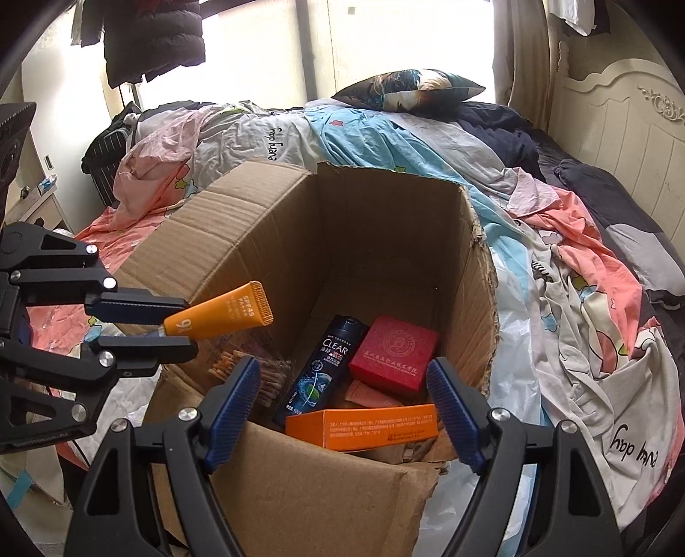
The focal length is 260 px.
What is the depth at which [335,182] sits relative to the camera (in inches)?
10.41

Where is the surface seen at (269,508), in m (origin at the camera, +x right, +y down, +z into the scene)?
(-0.027, 0.079, 0.070)

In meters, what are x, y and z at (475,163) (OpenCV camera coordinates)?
(0.295, -0.290, 0.482)

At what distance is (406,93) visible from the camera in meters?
0.546

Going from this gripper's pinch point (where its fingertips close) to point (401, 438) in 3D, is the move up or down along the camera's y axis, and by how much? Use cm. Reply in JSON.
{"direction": "down", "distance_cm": 4.7}

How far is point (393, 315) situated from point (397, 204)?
127 millimetres

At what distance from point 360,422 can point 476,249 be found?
13.5cm

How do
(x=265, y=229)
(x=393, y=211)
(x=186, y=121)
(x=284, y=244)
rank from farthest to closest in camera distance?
1. (x=186, y=121)
2. (x=393, y=211)
3. (x=284, y=244)
4. (x=265, y=229)

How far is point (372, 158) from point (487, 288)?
0.489 m

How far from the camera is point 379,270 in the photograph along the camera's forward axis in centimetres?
33.6

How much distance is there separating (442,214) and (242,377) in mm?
240

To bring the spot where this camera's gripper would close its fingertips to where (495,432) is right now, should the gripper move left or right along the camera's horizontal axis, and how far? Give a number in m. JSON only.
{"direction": "right", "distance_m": 0.047}

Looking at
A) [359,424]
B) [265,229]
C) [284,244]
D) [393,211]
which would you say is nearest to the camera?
[359,424]

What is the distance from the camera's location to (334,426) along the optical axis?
0.125 metres

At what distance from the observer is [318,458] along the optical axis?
8.3cm

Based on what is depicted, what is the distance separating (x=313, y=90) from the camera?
1058mm

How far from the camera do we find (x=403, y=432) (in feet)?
0.444

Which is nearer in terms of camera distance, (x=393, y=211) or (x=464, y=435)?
(x=464, y=435)

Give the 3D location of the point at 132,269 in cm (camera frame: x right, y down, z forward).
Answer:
(-15.5, -1.8, 14.8)

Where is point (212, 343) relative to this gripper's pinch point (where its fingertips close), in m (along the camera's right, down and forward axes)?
(-0.093, -0.001, 0.038)

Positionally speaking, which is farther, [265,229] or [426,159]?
[426,159]

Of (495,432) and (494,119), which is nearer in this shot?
(495,432)

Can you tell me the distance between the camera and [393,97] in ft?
1.958

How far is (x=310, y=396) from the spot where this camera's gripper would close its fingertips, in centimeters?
10.4

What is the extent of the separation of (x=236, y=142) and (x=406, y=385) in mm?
649

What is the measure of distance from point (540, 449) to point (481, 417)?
2.5cm

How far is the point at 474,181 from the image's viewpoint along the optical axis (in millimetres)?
478
